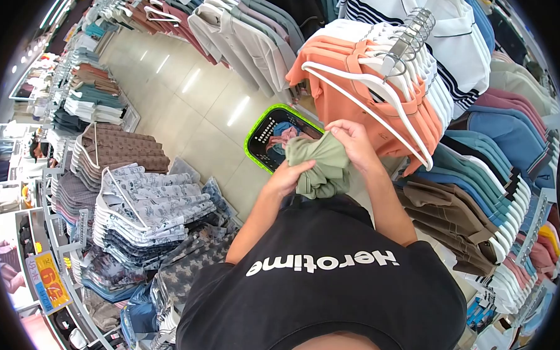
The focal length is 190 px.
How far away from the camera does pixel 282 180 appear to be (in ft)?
1.414

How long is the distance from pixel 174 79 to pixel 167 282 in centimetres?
233.8

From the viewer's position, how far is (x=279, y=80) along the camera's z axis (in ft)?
2.142

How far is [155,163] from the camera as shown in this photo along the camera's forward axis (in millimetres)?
1235

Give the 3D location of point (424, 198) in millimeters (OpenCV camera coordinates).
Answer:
(483, 71, 501)

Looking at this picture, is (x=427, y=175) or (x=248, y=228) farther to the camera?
(x=427, y=175)

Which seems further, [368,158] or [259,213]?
[259,213]

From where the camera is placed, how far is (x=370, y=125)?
54.1 cm

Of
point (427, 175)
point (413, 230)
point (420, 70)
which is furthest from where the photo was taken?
point (427, 175)

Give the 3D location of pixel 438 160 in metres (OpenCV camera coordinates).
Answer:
(0.514, -0.056, 0.462)

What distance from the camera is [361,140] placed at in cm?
36.5

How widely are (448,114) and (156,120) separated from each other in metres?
2.575

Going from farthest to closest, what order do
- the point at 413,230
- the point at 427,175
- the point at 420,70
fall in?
the point at 427,175 > the point at 413,230 > the point at 420,70

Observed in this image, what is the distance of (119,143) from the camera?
960 millimetres

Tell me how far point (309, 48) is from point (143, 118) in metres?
2.610

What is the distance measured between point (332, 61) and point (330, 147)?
0.694 feet

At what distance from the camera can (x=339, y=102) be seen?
0.597 meters

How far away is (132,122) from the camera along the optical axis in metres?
1.952

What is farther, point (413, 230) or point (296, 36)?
point (296, 36)

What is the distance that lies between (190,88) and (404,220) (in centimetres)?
214.4

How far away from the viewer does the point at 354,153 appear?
0.368 meters

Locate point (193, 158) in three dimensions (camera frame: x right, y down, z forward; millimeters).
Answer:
(-837, -170, 1723)

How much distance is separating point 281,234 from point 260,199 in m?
0.106
